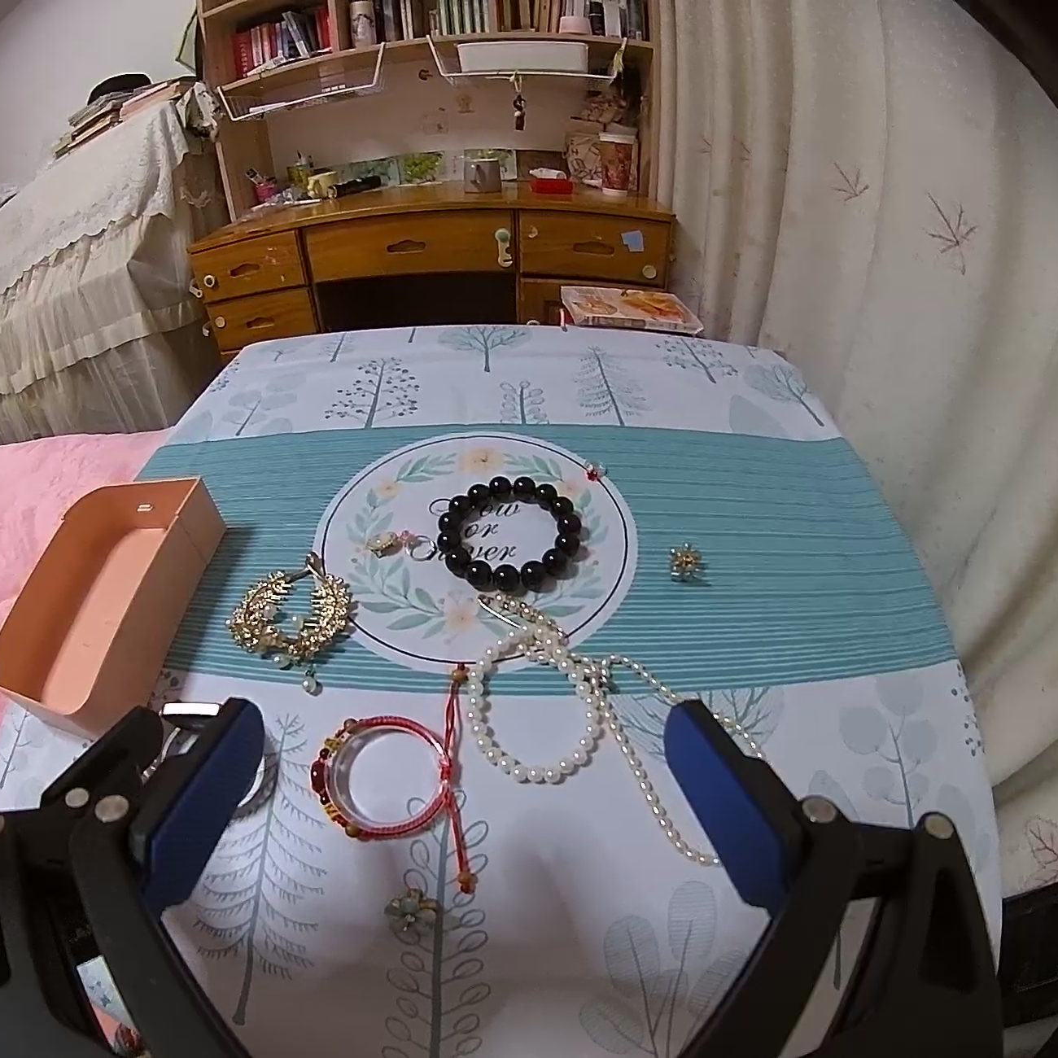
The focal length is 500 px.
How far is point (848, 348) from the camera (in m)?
0.379
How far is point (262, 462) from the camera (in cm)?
38.3
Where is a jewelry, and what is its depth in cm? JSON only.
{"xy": [478, 574], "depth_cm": 28.0}
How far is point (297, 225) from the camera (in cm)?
93.0
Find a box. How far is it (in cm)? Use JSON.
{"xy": [80, 648], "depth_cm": 26.9}
